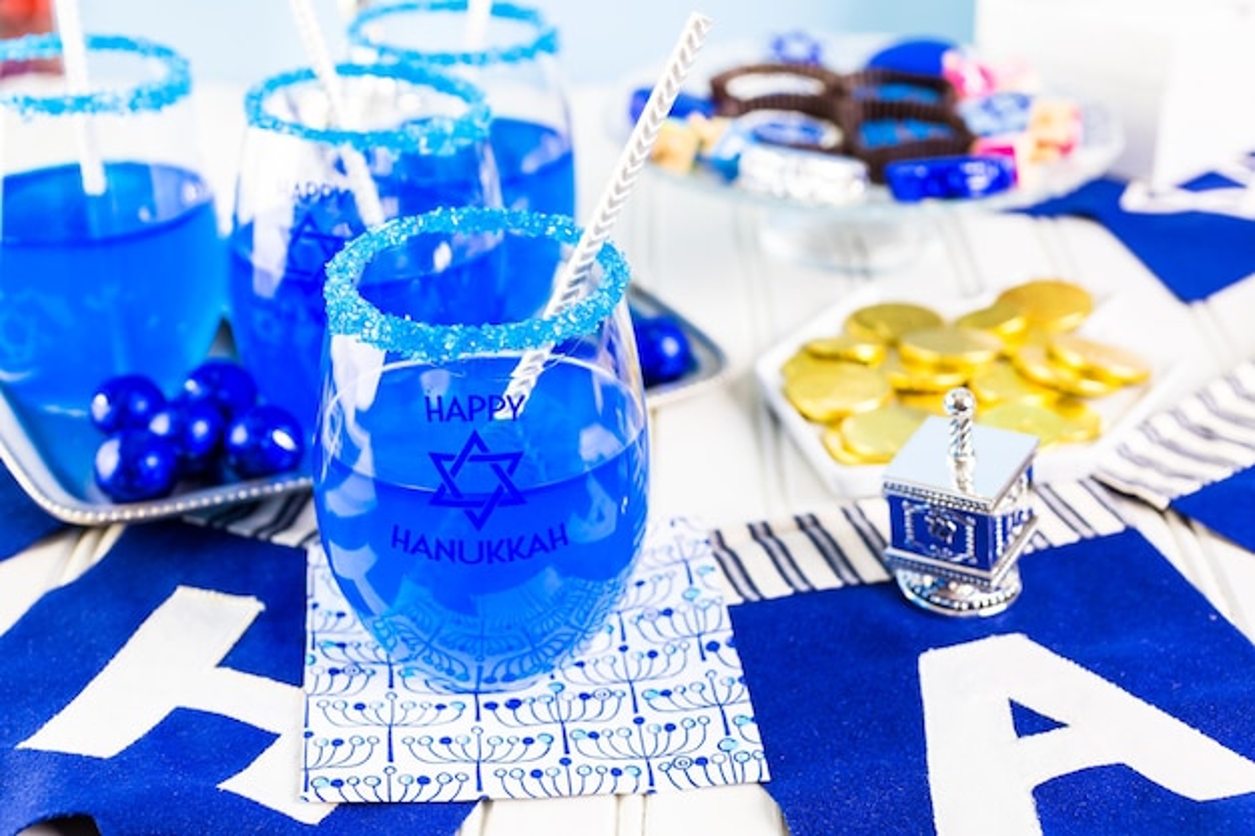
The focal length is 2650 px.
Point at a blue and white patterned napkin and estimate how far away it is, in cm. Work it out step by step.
Position in the image: (552, 724)
Edge pixels: (307, 732), (740, 676)
Apparent size = sqrt((740 - 307)^2 + (732 - 676)^2) = 437 px
Real size: about 12.4 cm
Depth = focal length * real size / apparent size = 2650 * 12.4 / 437 = 75.2 cm
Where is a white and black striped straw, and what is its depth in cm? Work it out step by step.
Position in the image: (616, 193)
Edge pixels: (516, 401), (704, 17)
Apparent size = sqrt((704 - 516)^2 + (401 - 17)^2) = 428 px
Real size: about 11.4 cm
Depth = focal length * real size / apparent size = 2650 * 11.4 / 428 = 70.6 cm
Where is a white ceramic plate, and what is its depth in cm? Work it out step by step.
Position in the image: (1055, 460)
Edge pixels: (770, 403), (1199, 343)
Apparent size = sqrt((1199 - 770)^2 + (403 - 343)^2) = 433 px
Real size: about 15.3 cm
Depth = focal length * real size / apparent size = 2650 * 15.3 / 433 = 93.6 cm
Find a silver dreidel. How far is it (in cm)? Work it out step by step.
Position in the image: (961, 512)
Edge pixels: (955, 614), (967, 389)
Apparent size = sqrt((967 - 955)^2 + (614 - 389)^2) = 225 px
Real size: about 6.7 cm
Depth = focal length * real size / apparent size = 2650 * 6.7 / 225 = 78.9 cm
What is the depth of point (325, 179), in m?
0.83
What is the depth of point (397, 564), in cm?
72.6
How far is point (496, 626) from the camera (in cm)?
73.5
